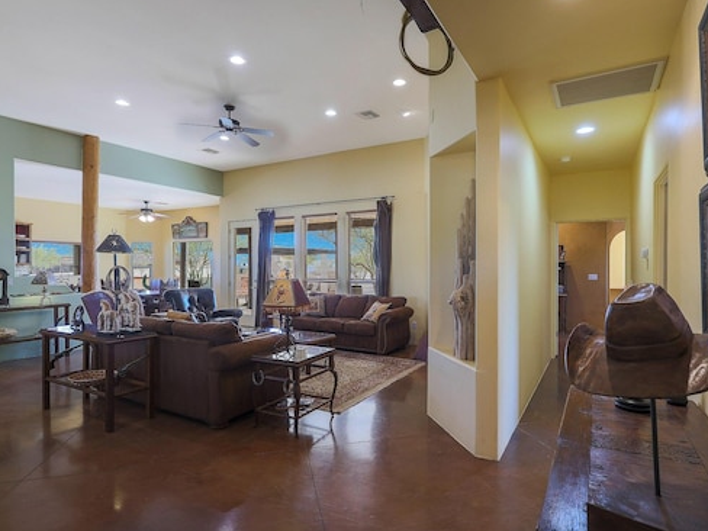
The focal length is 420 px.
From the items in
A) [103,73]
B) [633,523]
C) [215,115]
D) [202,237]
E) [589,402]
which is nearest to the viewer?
[633,523]

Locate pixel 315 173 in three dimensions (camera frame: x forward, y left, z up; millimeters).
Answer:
(8455, 752, 1845)

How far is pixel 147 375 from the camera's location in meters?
3.93

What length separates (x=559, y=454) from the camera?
1221 millimetres

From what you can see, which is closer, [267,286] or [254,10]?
[254,10]

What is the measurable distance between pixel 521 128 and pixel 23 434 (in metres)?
4.82

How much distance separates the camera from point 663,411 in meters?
1.53

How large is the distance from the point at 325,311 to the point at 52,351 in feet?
14.3

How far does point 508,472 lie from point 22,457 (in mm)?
3397

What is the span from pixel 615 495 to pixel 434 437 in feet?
8.54

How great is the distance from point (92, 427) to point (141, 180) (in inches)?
224

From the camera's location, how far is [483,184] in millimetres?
2913

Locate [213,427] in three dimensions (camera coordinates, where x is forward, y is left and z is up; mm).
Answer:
(3546, 1172, -1367)

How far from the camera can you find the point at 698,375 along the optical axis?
2.67 ft

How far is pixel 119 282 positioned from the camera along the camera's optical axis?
14.5ft

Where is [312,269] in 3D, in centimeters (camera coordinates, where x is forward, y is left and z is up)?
(867, 83, -8)

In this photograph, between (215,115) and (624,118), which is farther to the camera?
(215,115)

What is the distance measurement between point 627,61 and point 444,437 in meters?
2.90

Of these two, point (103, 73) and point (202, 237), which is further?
point (202, 237)

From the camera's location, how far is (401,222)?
7.44 meters

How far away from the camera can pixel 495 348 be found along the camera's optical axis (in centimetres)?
288

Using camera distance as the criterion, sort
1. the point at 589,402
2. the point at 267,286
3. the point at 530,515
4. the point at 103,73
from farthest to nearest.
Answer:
the point at 267,286
the point at 103,73
the point at 530,515
the point at 589,402

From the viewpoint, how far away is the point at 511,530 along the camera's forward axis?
2102 mm
